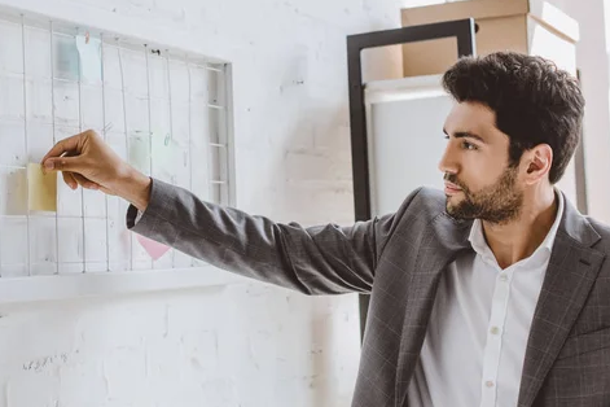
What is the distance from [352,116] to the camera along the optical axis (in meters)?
2.12

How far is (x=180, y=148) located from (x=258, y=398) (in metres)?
0.56

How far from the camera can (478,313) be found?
1533mm

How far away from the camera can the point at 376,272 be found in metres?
1.61

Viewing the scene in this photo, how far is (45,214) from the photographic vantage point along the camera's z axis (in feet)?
4.41

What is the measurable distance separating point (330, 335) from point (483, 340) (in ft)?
2.18

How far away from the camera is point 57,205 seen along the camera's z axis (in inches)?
53.8

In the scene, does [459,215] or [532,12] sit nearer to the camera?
[459,215]

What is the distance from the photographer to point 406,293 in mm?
1551

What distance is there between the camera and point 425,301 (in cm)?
152

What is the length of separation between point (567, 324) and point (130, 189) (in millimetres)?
714

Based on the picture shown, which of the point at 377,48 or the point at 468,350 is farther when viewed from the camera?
the point at 377,48

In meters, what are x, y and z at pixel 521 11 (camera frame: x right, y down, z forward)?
(0.50, -0.45, 2.10)

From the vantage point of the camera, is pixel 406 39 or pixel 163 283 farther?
pixel 406 39

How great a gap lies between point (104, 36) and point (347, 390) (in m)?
1.12

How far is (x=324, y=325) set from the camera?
2104 millimetres

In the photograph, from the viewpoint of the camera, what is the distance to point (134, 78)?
5.00 ft

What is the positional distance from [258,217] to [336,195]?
604 mm

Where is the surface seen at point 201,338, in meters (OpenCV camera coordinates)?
(-0.19, 0.25, 1.68)

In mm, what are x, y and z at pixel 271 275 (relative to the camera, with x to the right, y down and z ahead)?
(-59, 126, 1583)

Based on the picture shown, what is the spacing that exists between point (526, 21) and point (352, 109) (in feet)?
1.49
